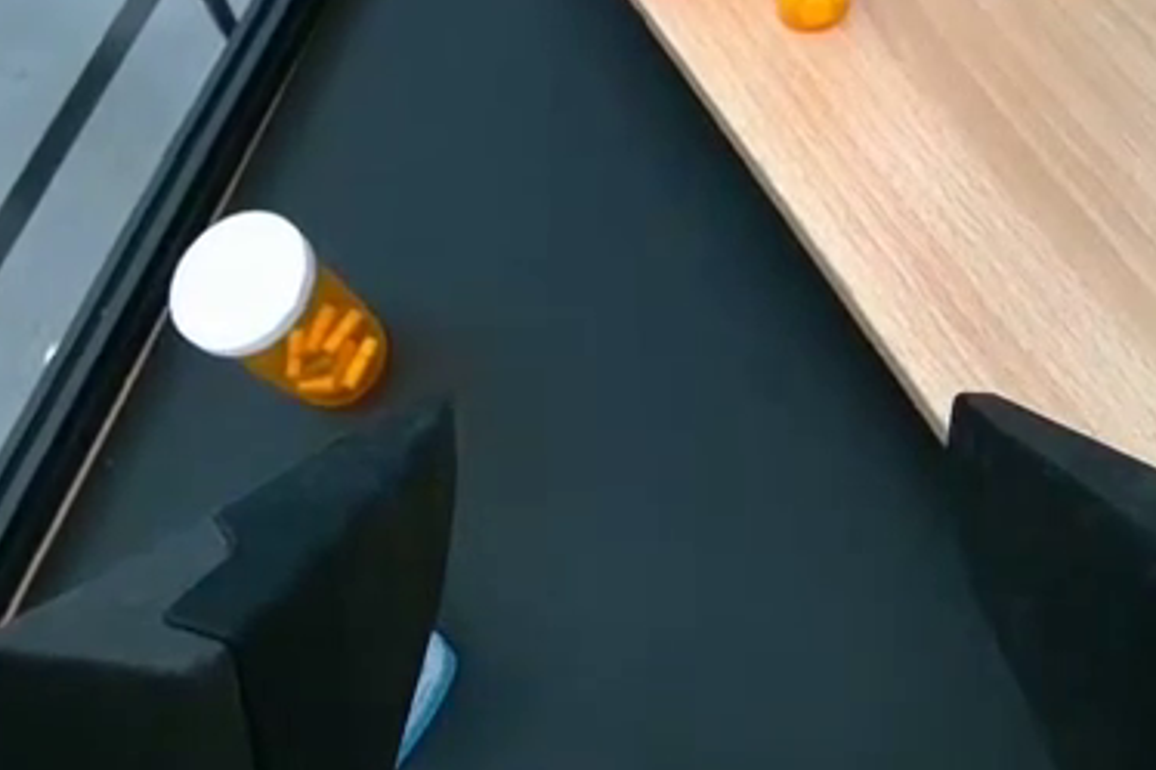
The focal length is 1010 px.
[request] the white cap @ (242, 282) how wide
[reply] 5 centimetres
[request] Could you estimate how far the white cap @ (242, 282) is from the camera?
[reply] 30 centimetres
